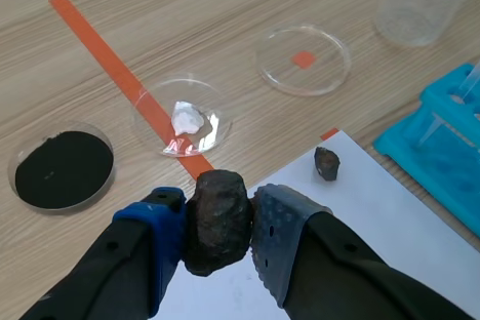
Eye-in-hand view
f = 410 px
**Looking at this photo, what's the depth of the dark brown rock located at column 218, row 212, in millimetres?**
135 millimetres.

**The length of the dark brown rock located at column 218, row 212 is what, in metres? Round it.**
0.04 metres.

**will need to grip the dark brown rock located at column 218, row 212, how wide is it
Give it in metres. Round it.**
0.02 metres.

